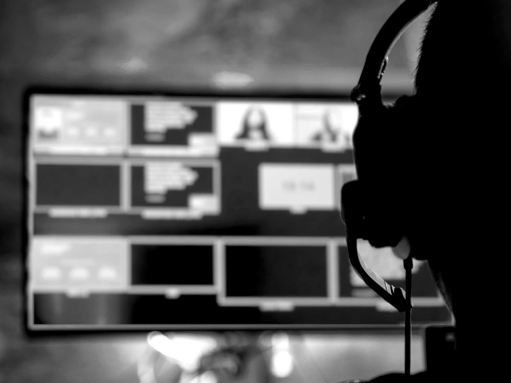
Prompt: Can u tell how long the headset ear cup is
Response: Somewhere around 0.101 metres.

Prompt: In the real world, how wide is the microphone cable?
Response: Around 0.005 metres across.

